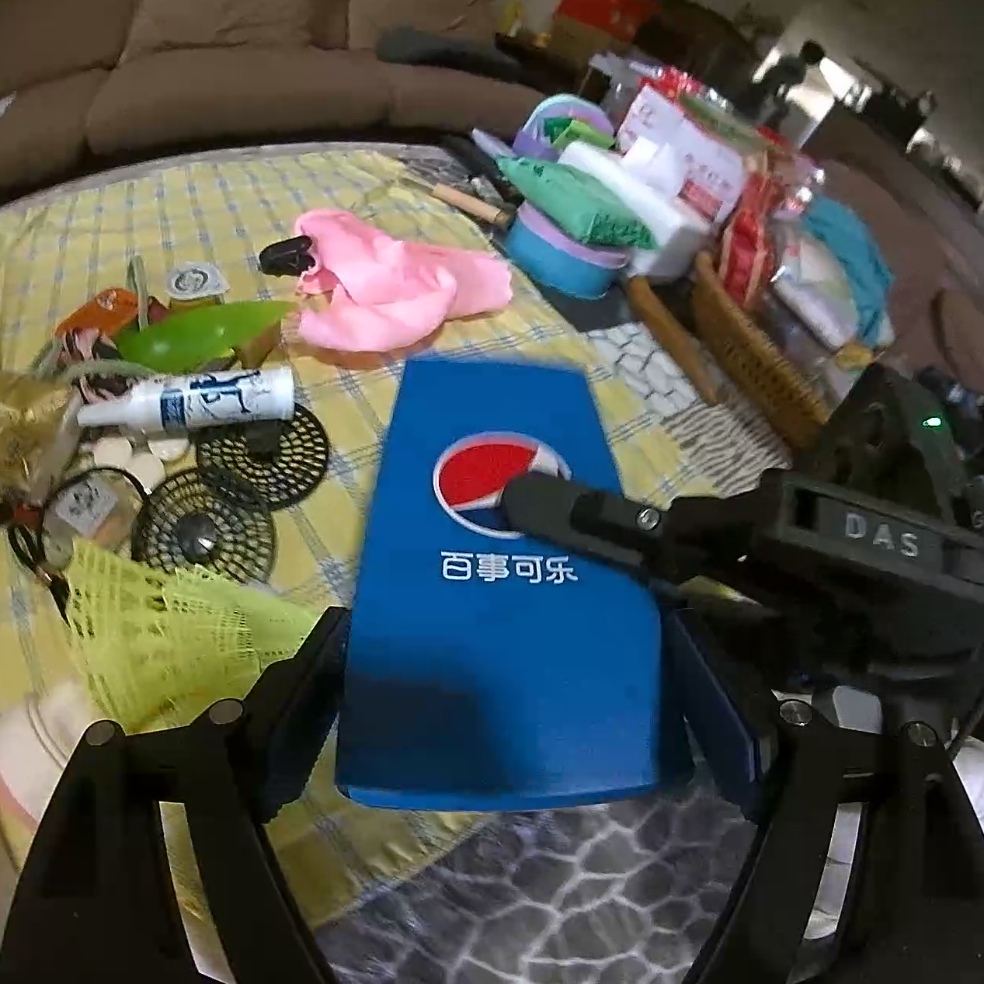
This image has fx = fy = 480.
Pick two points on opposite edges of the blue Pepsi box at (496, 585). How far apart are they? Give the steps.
Actual size ≈ 7.5 cm
Edge pixels: (358, 580), (648, 592)
Size in the image = √((648 − 358)² + (592 − 580)²) = 290 px
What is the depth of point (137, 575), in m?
0.113
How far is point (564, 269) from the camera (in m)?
0.367
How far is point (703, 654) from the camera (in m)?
0.090
